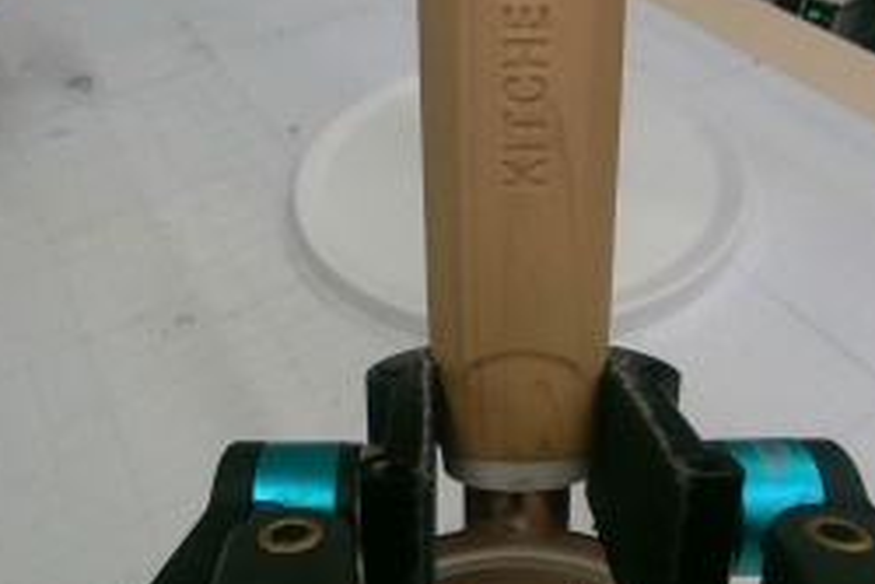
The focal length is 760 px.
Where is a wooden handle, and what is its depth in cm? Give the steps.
Pixel: (523, 22)
Endpoints: (428, 227), (610, 227)
Size in the image = 610 − 428 = 182 px
True size ≈ 2.3 cm
Distance = focal length × true size / size in the image = 760 × 2.3 / 182 = 9.6 cm
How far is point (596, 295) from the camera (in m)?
0.098
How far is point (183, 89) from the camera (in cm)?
45.3
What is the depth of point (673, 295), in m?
0.298
